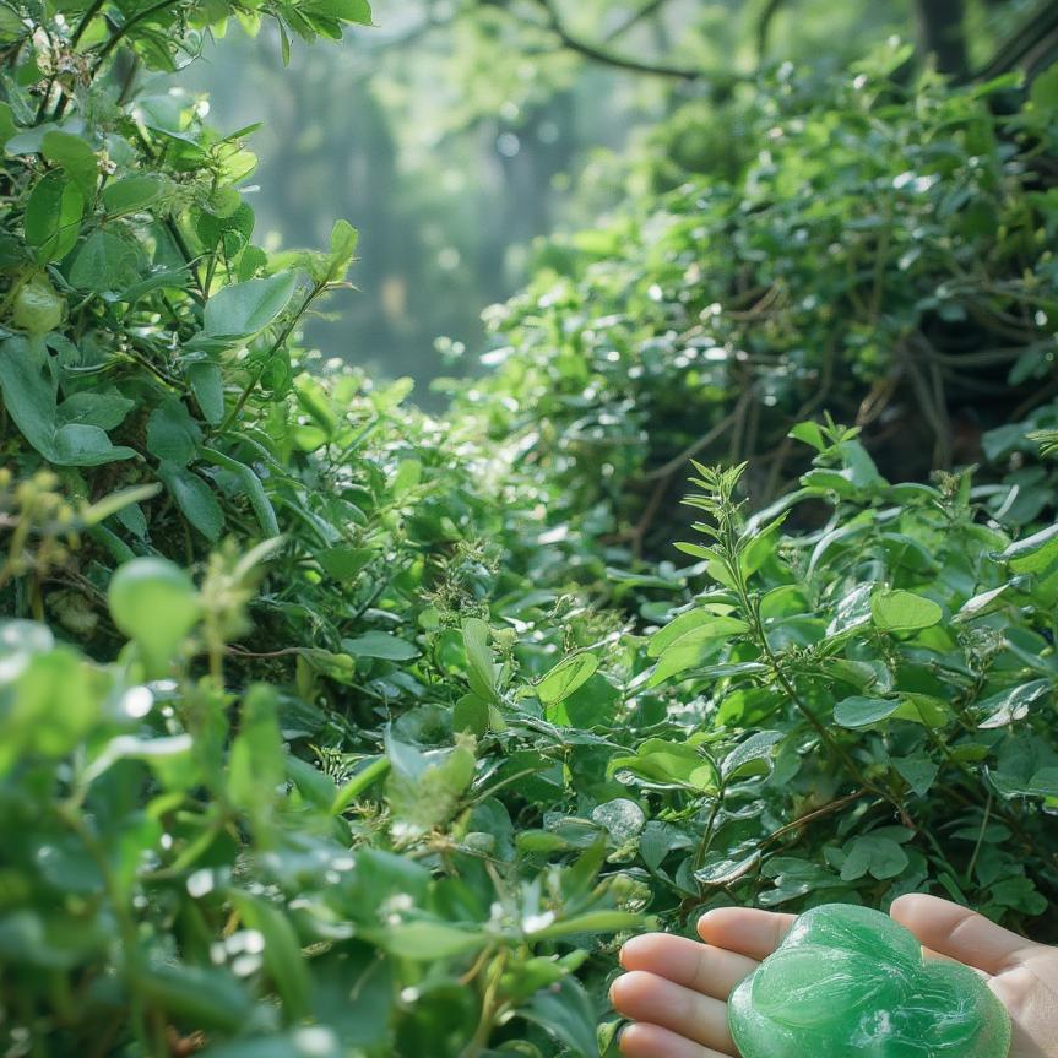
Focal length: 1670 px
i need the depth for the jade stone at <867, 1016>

Somewhere near 54.6 cm.

